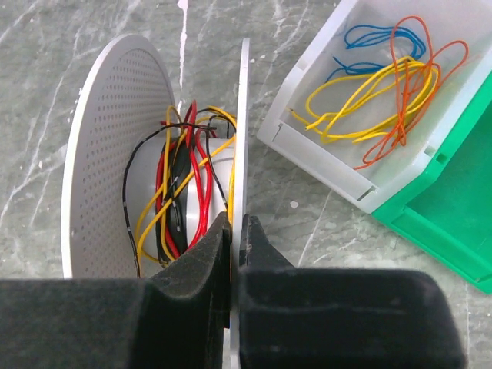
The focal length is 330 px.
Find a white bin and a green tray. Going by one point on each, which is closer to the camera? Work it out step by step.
White bin: at (483, 22), depth: about 25.5 cm
Green tray: at (483, 211), depth: about 31.3 cm
Compare the depths: 25.5 < 31.3
Closer: white bin
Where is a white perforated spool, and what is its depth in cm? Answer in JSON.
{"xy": [126, 95], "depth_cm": 16.9}
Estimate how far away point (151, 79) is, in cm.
19.9
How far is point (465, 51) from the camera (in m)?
0.280
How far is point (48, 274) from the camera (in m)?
0.326
